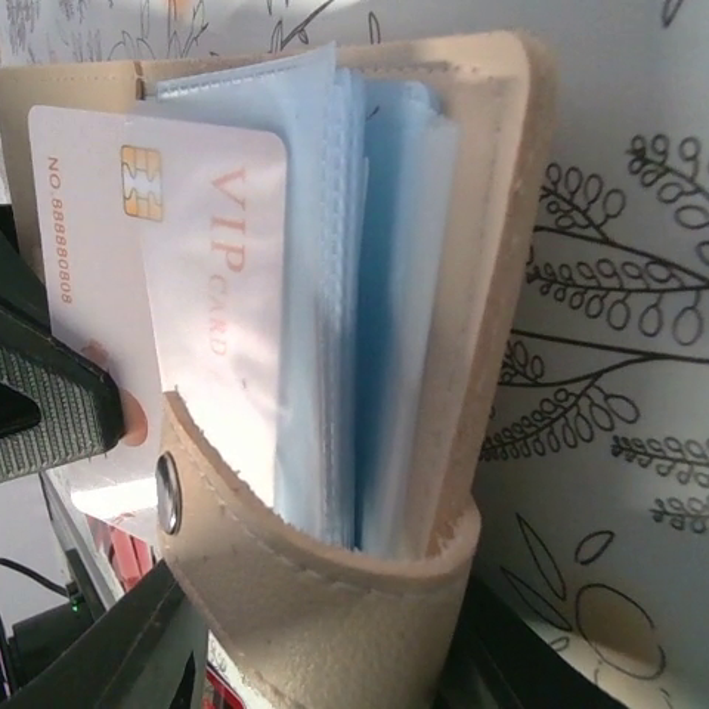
To avoid the pale VIP card @ (160, 191), the gripper should sidestep right.
In the frame, the pale VIP card @ (160, 191) relative to the card holder @ (330, 619) is on the left.
the depth move for the pale VIP card @ (160, 191) to reach the card holder @ (330, 619), relative to the camera, is closer
